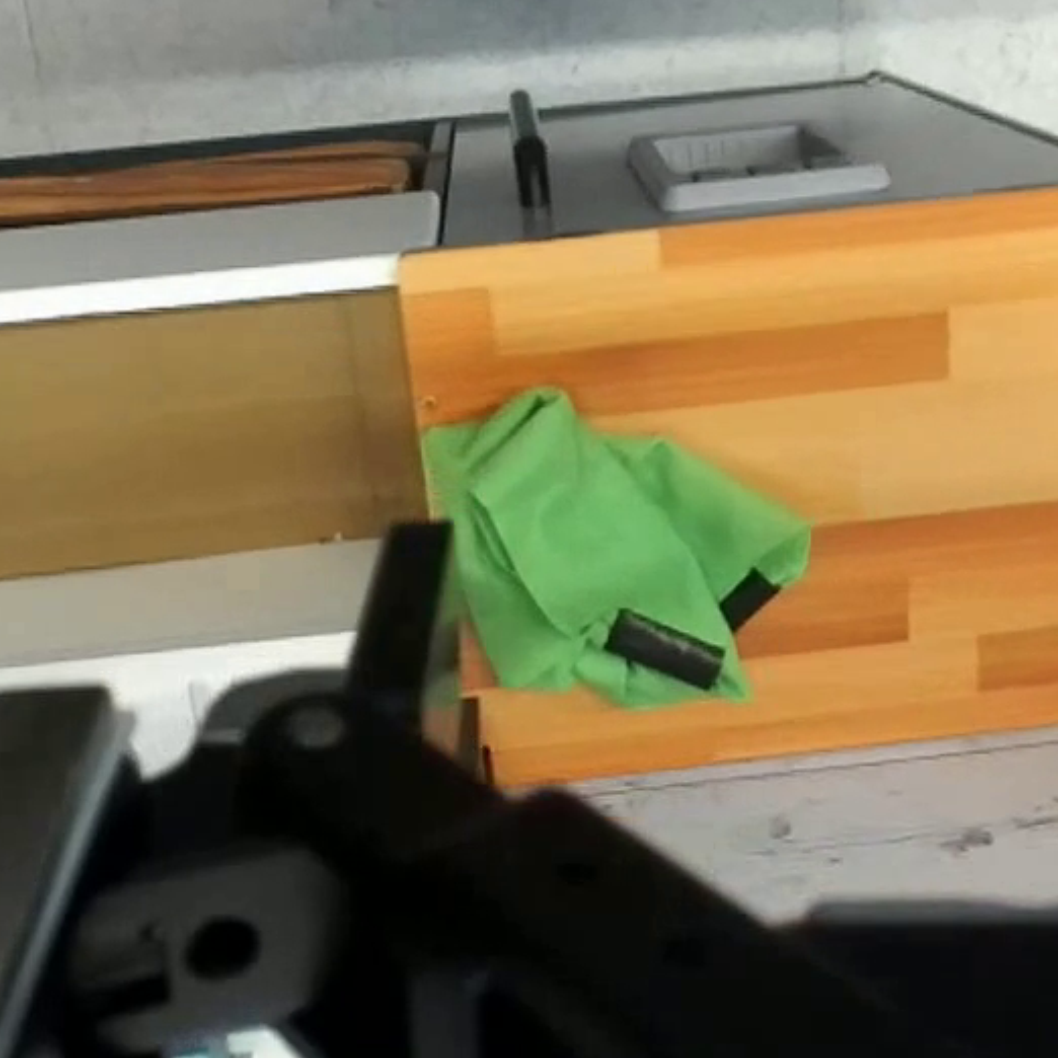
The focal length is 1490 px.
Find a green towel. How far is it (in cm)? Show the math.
Location: (602, 525)
Opposite edges: (434, 494), (725, 622)
Size in pixels = √((725 − 434)² + (622 − 494)²) = 318 px
Actual size ≈ 13.2 cm
Depth = focal length × actual size / size in pixels = 1490 × 13.2 / 318 = 61.8 cm
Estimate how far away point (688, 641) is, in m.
0.616
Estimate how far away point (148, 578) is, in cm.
71.7
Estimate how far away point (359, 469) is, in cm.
71.8
